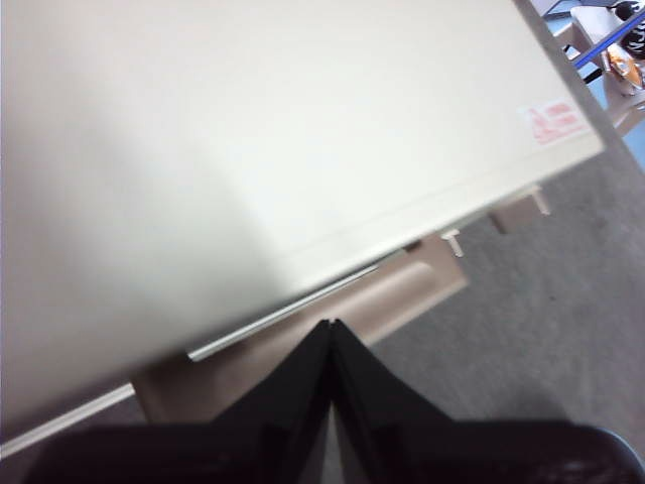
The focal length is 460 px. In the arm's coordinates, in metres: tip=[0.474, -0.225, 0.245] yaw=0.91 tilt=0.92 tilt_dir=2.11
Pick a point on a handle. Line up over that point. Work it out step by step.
Handle: pixel (280, 343)
Going straight down, the gripper lands at: (306, 367)
Gap right in the image ≈ -0.004 m
Gap up in the image ≈ 0.010 m
Image right, in the arm's axes = (cos(yaw), sin(yaw)) = (cos(0.91), sin(0.91)) = (0.614, 0.790)
Image up, in the arm's axes = (-sin(yaw), cos(yaw)) = (-0.790, 0.614)
Move = gap right × image right + gap up × image up = -0.004 × (0.614, 0.790) + 0.010 × (-0.790, 0.614) = (-0.010, 0.003) m
Goal = tip + move = (0.474, -0.225) + (-0.010, 0.003) = (0.464, -0.222) m
Length of the move = √((-0.010)² + 0.003²) = 0.010 m
Lined up before moving (within 0.02 m)? 0.010 < 0.02, so yes
